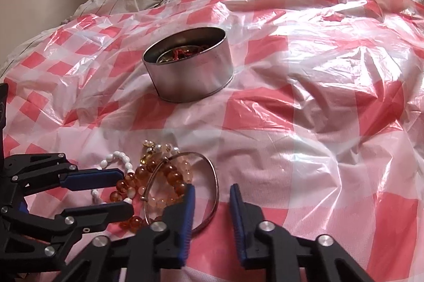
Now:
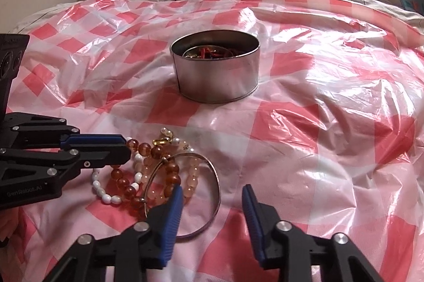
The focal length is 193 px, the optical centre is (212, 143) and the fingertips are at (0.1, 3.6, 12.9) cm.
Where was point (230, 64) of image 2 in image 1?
[197, 60]
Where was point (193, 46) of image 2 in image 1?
[167, 50]
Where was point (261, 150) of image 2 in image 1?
[233, 140]
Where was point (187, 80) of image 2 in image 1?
[162, 84]
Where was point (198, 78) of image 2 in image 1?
[172, 80]
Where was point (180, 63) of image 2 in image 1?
[153, 69]
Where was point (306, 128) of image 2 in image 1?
[280, 110]
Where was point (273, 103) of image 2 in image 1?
[246, 90]
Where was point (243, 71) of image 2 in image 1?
[213, 64]
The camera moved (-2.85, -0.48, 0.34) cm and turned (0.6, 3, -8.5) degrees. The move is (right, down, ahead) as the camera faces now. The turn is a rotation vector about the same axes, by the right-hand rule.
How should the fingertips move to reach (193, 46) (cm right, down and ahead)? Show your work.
Match in image 1: (167, 50)
Lens distortion: too large to triangulate
Depth by eye ≈ 22.2 cm
Right of the camera ≈ -2.4 cm
Down from the camera ≈ -12.4 cm
Offset = (right, down, depth) - fingertips = (-2.4, -12.4, 22.2) - (0.1, 3.6, 12.9) = (-2.5, -16.0, 9.3) cm
Is that point where the fingertips would close? no
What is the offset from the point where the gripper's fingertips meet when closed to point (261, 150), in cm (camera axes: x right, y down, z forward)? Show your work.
Match in image 1: (233, 140)
Lens distortion: small
Without the rotation = (233, 140) rotated by (-0.6, -3, 8.5) degrees = (223, 144)
Shift in x = 223 - 261 = -38 px
Pixels from centre = 223 - 212 = 11 px
Depth = (focal length × move right - pixels from centre × move ahead) / shift = (193 × (-2.85) - 11 × 0.34) / (-38) = (-550.05 - 3.74) / (-38) = -553.79 / (-38) = 14.6 cm
Right of the camera = (x - centre x) × depth / focal length = (261 - 212) × 14.6 / 193 = 3.7 cm
Down from the camera = (y - centre y) × depth / focal length = (150 - 143) × 14.6 / 193 = 0.5 cm
Offset = (right, down, depth) - fingertips = (3.7, 0.5, 14.6) - (0.1, 3.6, 12.9) = (3.6, -3.1, 1.7) cm
Is that point where the fingertips would close? no
